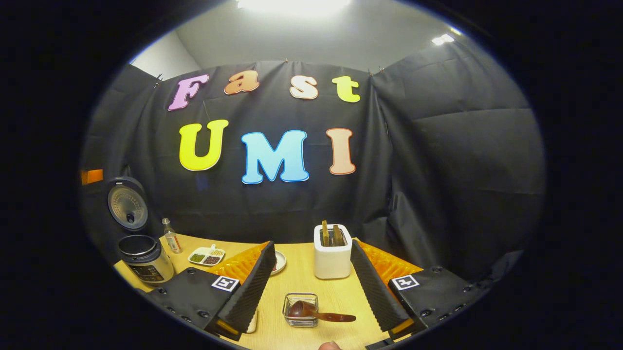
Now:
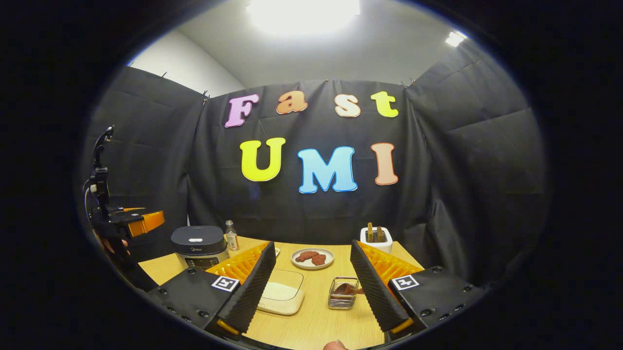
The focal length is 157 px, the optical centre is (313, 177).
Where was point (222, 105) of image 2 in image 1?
[171, 87]
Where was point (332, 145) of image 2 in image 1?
[281, 128]
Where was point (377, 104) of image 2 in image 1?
[338, 88]
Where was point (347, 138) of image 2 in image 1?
[299, 122]
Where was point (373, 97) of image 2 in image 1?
[334, 81]
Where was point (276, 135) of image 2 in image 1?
[219, 117]
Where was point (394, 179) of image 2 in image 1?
[351, 168]
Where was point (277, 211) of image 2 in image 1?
[218, 205]
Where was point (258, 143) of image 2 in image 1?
[198, 126]
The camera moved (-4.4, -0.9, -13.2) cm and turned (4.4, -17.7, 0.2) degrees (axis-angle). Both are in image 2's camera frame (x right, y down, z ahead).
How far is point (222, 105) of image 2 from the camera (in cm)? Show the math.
Same point in image 1: (171, 87)
Lens distortion: too large to triangulate
Depth by eye ≈ 112.0 cm
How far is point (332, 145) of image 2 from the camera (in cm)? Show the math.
Same point in image 1: (281, 128)
Lens distortion: too large to triangulate
Depth by eye ≈ 102.7 cm
